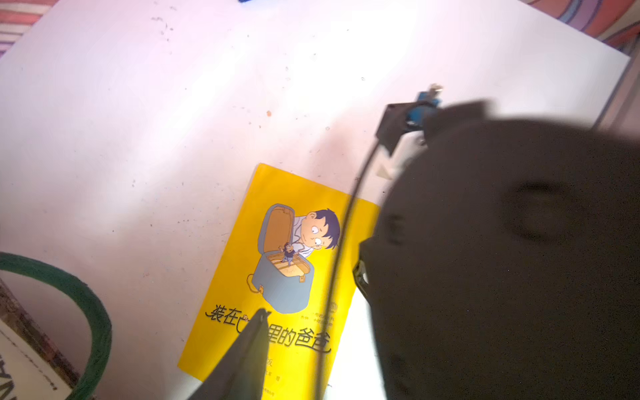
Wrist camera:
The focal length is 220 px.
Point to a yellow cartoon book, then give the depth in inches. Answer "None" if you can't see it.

(284, 270), 9.5 in

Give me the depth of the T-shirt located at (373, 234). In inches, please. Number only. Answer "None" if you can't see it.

None

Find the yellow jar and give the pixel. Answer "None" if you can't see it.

None

